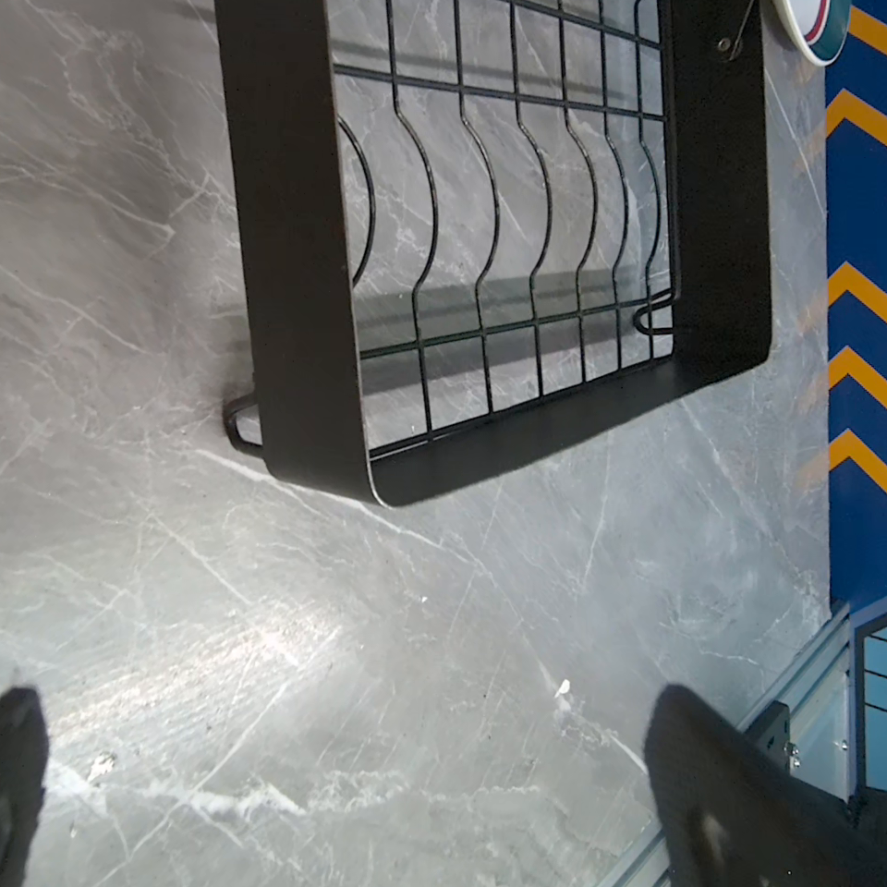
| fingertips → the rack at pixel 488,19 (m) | 0.280 |
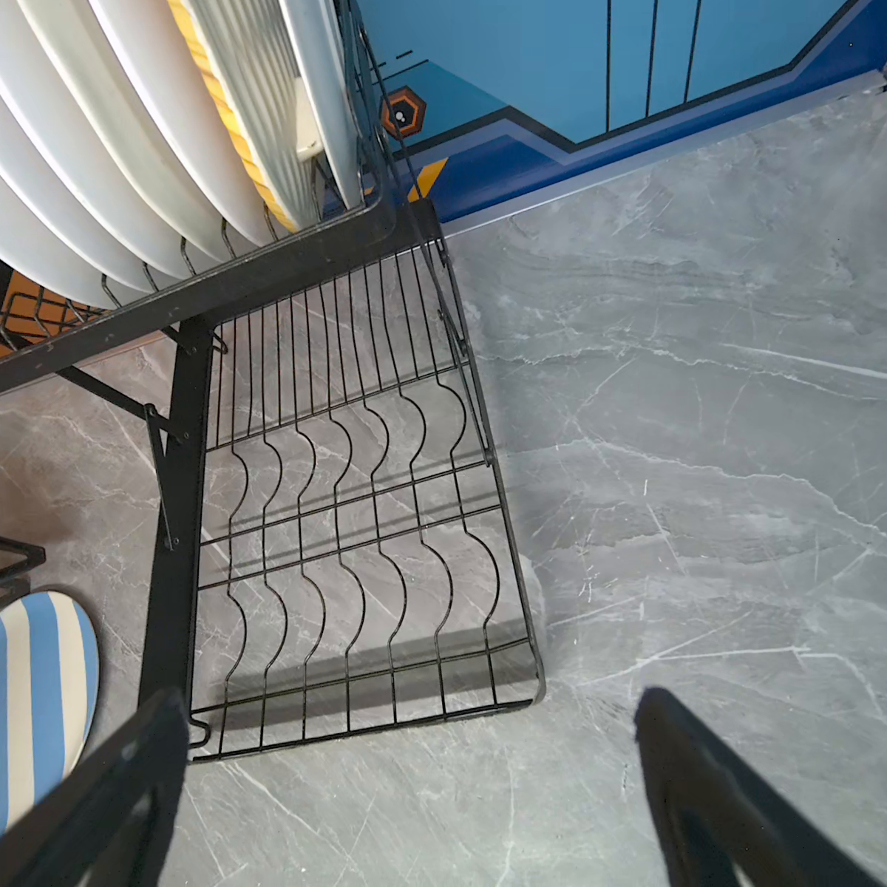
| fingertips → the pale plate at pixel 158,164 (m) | 0.212 |
